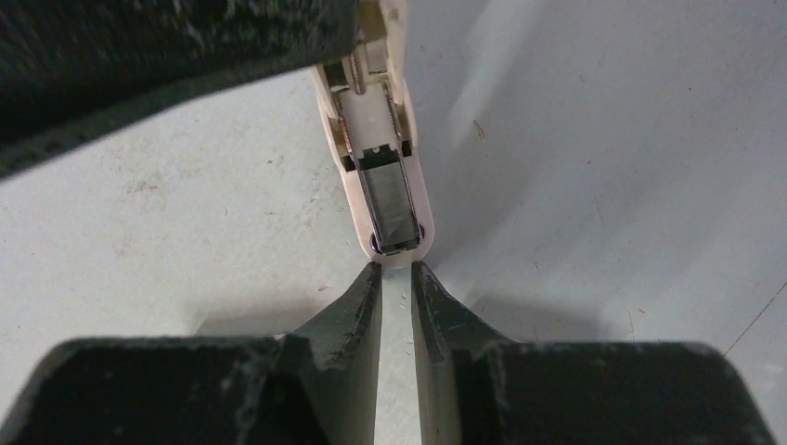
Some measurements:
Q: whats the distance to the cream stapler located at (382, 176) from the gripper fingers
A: 39 mm
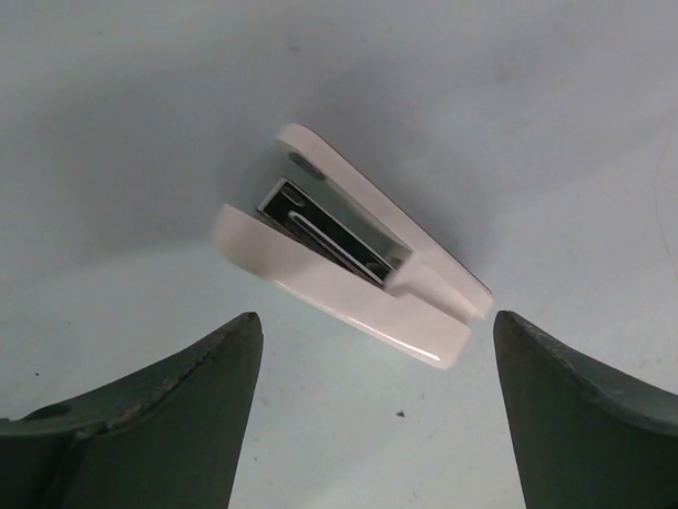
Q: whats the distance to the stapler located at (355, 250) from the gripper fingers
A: 41 mm
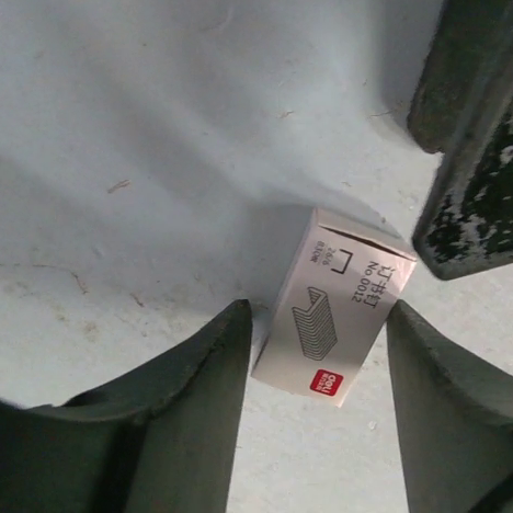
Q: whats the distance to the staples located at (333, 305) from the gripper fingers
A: 18 mm
